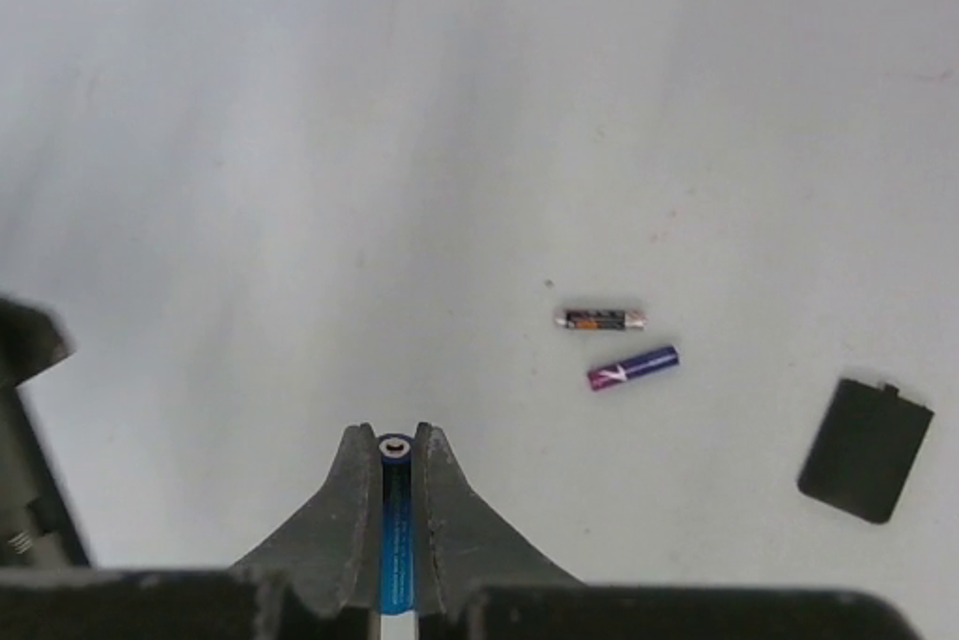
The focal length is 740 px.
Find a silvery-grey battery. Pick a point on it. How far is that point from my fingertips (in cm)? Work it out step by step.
Where the fingertips would meet: at (400, 446), depth ≈ 14.9 cm
Silvery-grey battery: at (601, 318), depth ≈ 36.0 cm
Ahead = object depth - fingertip depth = 36.0 - 14.9 = 21.1 cm
Right of the fingertips ≈ 9.7 cm
Down from the fingertips ≈ -3.9 cm
Distance = √(ahead² + right² + down²) = √(21.1² + 9.7² + (-3.9)²) = 23.5 cm
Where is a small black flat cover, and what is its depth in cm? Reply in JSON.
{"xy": [866, 449], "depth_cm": 32.3}
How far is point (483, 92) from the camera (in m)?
0.408
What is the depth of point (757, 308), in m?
0.350
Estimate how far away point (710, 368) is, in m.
0.350
